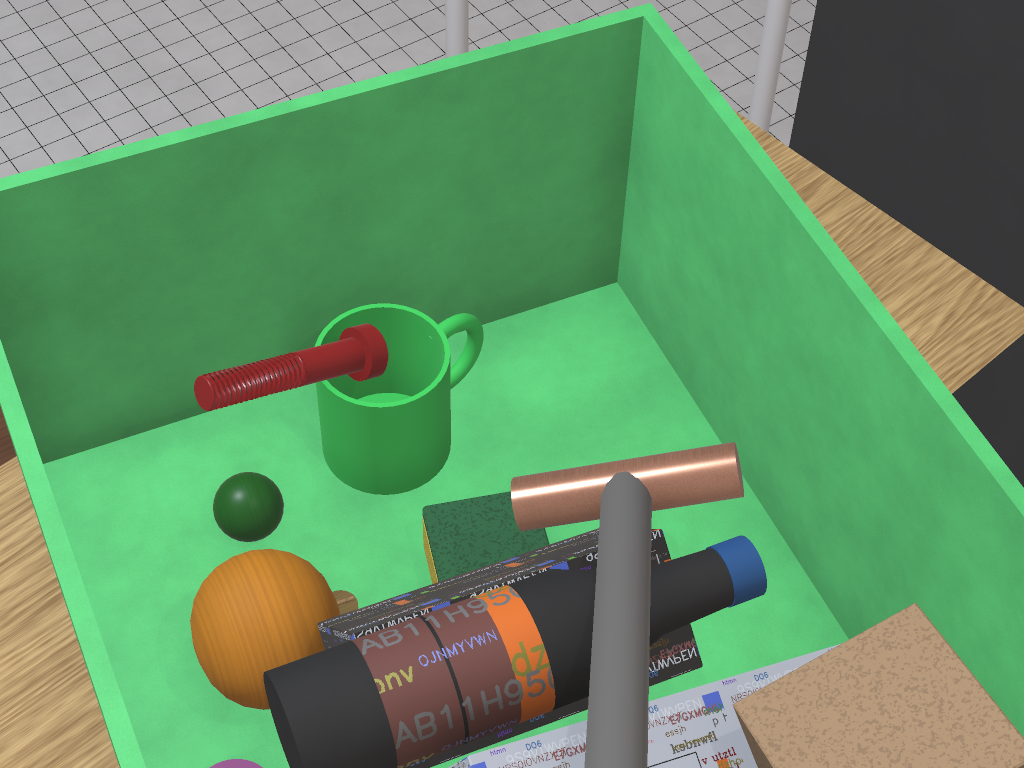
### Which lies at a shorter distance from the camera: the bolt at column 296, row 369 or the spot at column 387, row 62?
bolt at column 296, row 369

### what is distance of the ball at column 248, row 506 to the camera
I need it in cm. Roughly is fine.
98

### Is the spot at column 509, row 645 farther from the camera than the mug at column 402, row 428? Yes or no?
No.

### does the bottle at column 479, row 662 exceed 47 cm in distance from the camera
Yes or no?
Yes.

